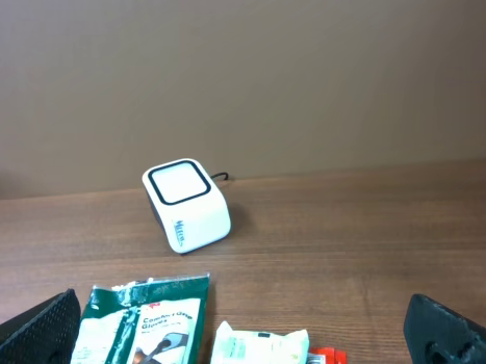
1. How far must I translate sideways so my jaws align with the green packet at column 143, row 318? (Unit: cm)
I'd say 9.8 cm left.
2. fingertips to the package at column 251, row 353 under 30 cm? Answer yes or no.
Yes.
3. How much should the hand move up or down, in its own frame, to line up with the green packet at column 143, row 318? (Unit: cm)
Move 18.4 cm down.
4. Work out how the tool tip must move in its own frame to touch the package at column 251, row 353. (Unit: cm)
The gripper should go 0.7 cm right, 16.2 cm down and 11.7 cm forward.
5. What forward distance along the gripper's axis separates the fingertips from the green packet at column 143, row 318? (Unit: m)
Close to 0.173 m.
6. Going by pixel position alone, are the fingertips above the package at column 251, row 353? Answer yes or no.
Yes.
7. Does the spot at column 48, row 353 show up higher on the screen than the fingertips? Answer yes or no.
No.
